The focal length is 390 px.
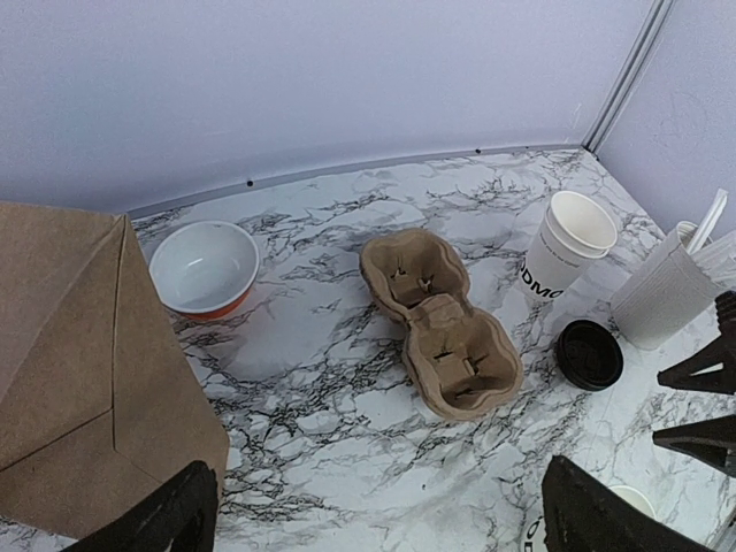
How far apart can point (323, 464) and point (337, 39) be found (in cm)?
48.3

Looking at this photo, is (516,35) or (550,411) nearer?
(550,411)

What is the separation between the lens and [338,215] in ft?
1.663

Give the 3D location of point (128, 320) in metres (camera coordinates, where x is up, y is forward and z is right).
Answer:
(-0.016, 0.144, -0.106)

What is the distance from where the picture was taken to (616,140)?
2.405ft

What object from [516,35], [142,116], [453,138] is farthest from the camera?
[453,138]

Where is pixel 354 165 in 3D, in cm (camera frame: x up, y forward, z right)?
(18.7, 59.4, -3.2)

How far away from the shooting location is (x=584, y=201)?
1.348 feet

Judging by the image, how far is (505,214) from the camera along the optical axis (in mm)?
559

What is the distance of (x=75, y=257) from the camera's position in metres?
0.113

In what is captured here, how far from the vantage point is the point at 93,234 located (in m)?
0.122

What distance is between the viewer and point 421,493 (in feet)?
1.046

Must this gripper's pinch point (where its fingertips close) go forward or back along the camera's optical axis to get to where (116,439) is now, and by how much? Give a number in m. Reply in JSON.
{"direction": "forward", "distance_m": 0.045}

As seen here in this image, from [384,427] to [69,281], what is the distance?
0.306 meters

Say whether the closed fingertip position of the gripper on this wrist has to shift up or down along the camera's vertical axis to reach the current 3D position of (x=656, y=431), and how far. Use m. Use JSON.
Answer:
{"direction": "down", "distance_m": 0.056}

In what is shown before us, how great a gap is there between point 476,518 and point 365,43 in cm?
56.0

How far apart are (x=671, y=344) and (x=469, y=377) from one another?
35.6cm

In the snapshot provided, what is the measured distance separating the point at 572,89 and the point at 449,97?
11.60 inches

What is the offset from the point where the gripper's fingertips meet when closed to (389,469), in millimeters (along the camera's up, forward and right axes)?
(-118, 236, 12)

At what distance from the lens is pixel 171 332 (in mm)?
188

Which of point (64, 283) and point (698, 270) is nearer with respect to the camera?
point (64, 283)

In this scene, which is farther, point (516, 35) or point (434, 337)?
point (516, 35)

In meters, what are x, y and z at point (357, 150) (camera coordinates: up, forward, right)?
(0.210, 0.587, -0.028)

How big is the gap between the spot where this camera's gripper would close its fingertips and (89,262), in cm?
12.2

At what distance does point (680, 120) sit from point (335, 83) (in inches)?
26.81

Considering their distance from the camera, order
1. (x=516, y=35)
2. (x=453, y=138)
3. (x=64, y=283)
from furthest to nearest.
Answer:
(x=453, y=138)
(x=516, y=35)
(x=64, y=283)

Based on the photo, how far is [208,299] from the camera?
0.387 m
